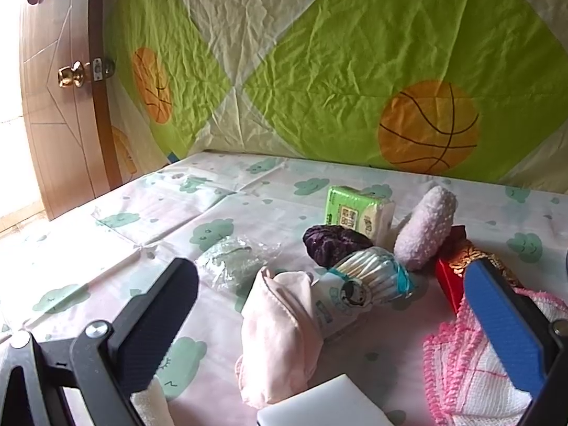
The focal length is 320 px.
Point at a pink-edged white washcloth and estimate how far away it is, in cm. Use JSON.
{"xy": [476, 388], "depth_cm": 13.0}
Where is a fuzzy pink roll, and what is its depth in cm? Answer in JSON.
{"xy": [426, 228], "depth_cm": 24.6}
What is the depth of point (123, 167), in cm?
74.1
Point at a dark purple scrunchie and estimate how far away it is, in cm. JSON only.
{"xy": [334, 244], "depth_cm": 26.4}
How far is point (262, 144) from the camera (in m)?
0.564
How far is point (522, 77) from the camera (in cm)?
35.5
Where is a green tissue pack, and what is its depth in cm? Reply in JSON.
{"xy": [358, 212], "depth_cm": 30.5}
